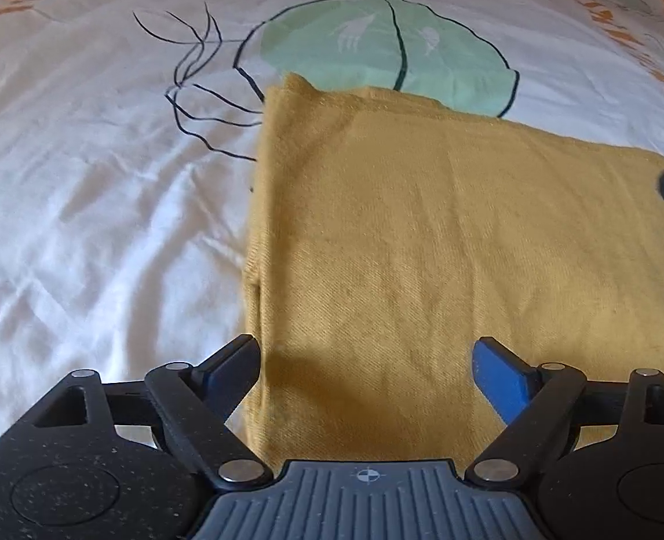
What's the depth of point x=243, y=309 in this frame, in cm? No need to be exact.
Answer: 17 cm.
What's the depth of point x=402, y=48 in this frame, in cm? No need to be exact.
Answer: 33 cm.
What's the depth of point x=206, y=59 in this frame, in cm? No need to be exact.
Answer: 29 cm.
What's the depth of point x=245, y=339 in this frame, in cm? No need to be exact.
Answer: 13 cm.
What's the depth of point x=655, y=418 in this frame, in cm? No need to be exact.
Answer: 7 cm.
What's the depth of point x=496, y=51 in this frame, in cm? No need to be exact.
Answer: 36 cm.
